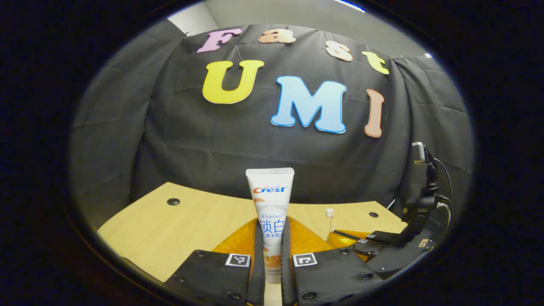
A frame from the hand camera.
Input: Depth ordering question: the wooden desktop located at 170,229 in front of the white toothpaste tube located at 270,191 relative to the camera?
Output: nope
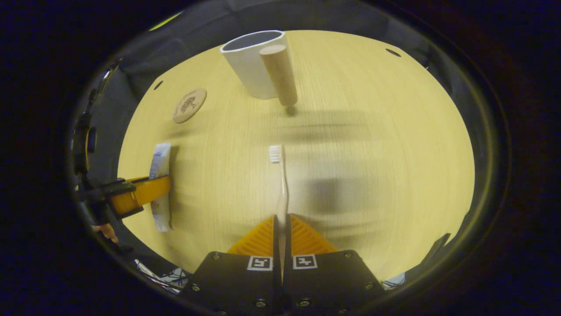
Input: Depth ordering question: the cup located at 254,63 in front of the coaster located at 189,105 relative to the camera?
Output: yep
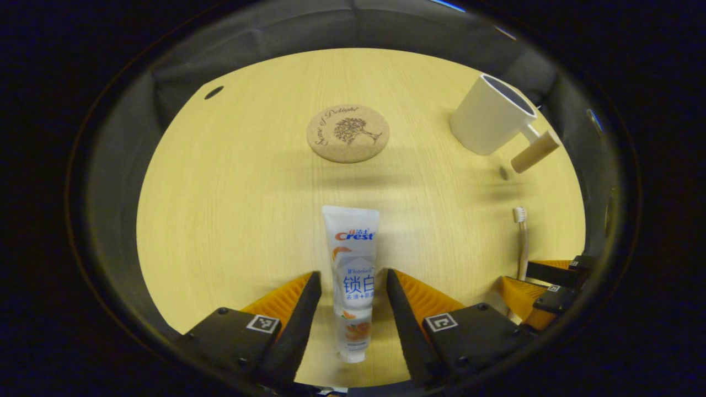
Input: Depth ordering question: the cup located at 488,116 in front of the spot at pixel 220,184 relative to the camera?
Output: yep
